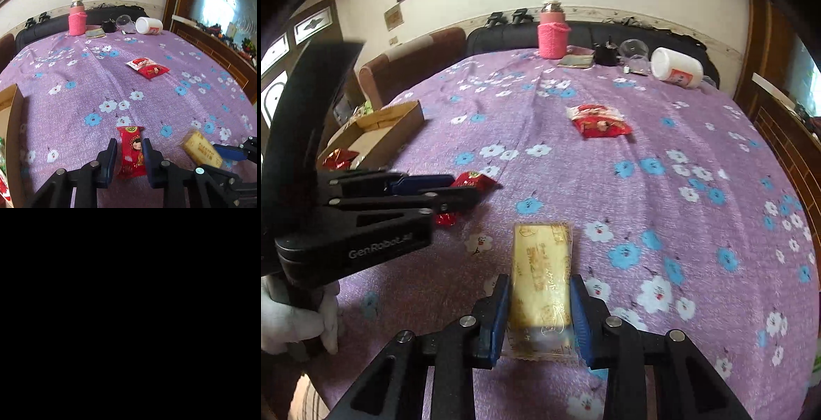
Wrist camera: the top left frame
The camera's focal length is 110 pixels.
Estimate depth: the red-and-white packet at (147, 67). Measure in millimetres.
Roughly 224 millimetres.
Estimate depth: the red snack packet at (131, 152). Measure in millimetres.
Roughly 113 millimetres.
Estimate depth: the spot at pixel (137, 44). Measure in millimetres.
Roughly 352 millimetres.
